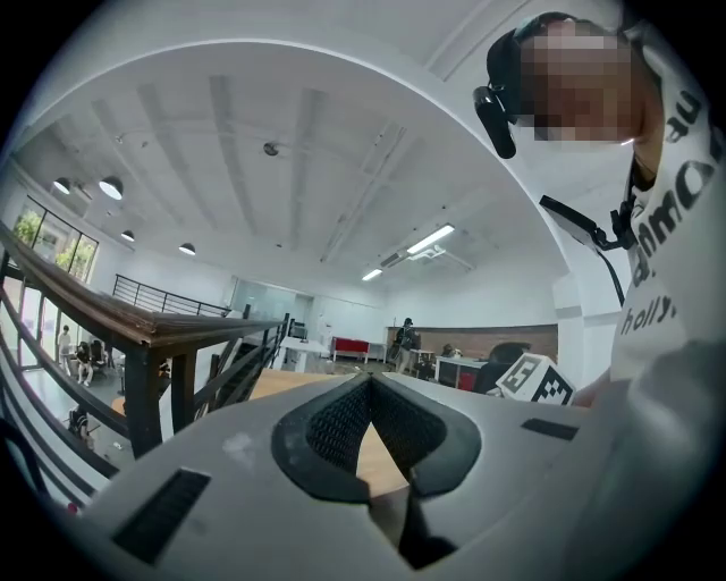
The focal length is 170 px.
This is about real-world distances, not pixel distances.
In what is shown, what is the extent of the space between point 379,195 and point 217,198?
4.341 metres

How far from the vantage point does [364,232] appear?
4308 mm

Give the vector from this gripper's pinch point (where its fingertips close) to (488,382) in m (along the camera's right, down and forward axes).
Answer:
(0.684, 0.476, 0.675)

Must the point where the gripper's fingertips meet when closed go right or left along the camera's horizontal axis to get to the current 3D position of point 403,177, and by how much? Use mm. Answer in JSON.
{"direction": "right", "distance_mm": 612}

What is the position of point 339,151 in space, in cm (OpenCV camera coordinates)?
(-43.0, -223.5, 230.5)

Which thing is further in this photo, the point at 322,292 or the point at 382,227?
the point at 322,292

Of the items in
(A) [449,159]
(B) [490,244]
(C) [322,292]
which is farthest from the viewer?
(C) [322,292]

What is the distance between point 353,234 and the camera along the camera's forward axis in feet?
14.810

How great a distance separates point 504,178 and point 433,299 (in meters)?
3.398

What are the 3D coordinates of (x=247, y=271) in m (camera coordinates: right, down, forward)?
(-4.203, -0.649, 5.363)

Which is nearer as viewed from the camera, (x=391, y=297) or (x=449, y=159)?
(x=449, y=159)

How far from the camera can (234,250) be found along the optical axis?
519.2cm

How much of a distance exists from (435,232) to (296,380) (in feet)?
9.795

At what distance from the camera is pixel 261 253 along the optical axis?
5.581 meters

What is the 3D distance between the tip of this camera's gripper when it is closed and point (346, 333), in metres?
5.916

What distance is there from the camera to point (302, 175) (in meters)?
2.864

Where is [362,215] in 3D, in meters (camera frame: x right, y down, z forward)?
(-0.091, -1.696, 3.685)

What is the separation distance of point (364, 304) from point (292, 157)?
4.853m

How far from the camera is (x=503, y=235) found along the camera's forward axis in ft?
9.846

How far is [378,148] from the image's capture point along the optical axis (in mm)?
2104

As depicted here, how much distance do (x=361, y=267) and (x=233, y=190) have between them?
459.6 cm

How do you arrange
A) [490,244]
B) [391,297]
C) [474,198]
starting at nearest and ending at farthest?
[474,198] → [490,244] → [391,297]

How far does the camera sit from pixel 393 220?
12.152ft

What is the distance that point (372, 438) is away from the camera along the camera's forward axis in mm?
432

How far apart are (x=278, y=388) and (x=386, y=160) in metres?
2.870

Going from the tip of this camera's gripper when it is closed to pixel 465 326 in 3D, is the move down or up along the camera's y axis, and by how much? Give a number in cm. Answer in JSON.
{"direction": "down", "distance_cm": 79.0}

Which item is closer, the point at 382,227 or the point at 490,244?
the point at 490,244
